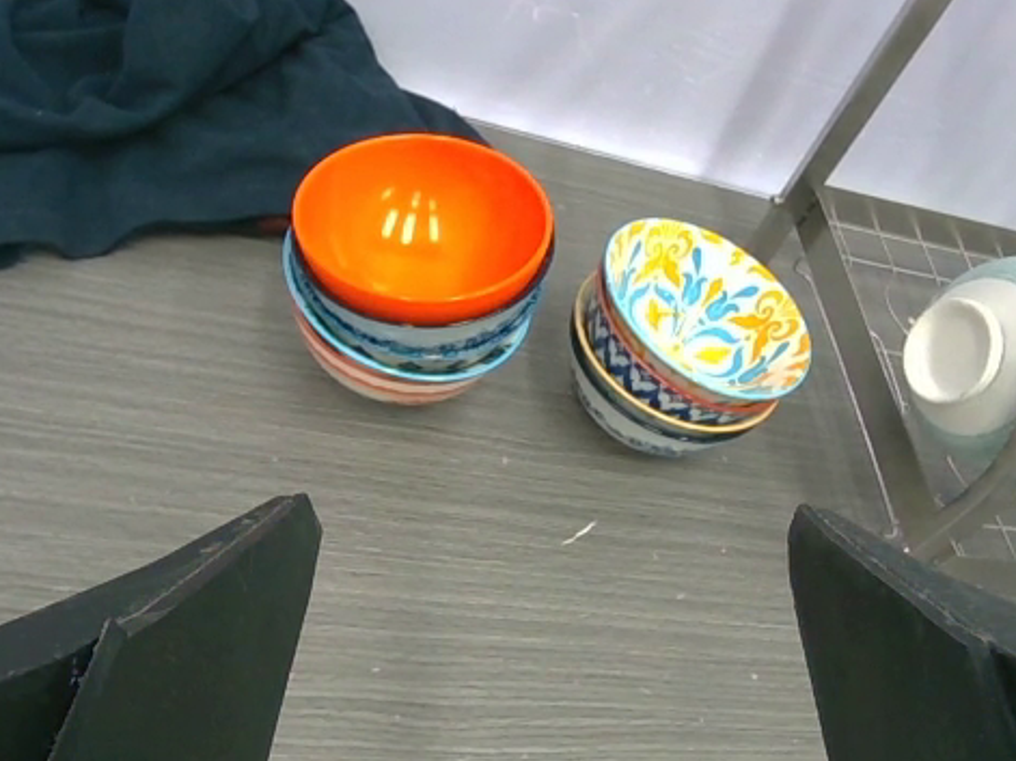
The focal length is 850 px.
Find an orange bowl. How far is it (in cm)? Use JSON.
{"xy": [421, 227], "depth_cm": 39.7}
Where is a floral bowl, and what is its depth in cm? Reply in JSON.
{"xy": [708, 313], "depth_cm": 48.1}
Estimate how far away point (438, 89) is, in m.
0.617
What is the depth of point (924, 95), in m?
0.642
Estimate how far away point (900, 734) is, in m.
0.102
